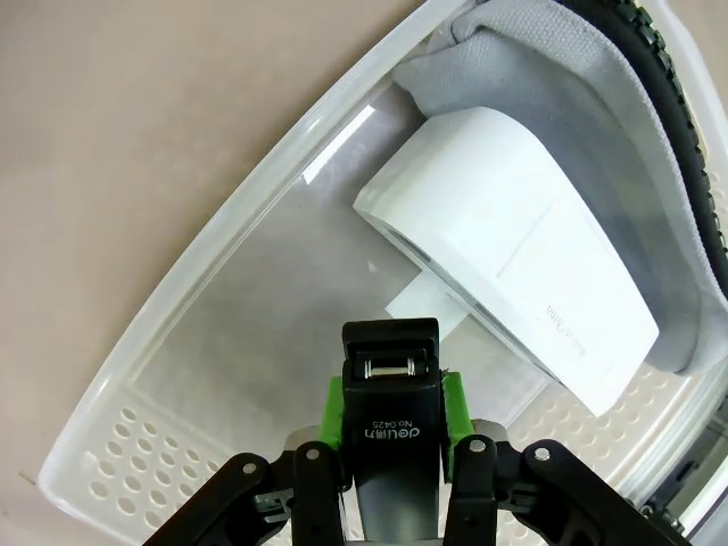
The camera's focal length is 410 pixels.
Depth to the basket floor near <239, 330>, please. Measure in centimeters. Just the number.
17.5
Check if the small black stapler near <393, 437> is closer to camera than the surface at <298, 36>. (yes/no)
Yes
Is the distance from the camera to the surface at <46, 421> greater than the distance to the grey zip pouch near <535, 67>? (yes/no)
Yes
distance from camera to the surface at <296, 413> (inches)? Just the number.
7.6
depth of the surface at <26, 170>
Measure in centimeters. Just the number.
13.2
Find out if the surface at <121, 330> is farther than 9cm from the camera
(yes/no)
Yes
